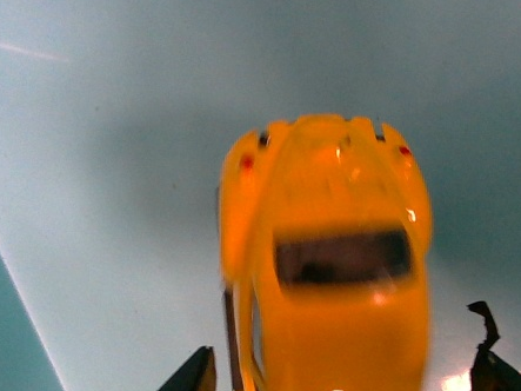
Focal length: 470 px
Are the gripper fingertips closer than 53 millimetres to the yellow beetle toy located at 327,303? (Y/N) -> Y
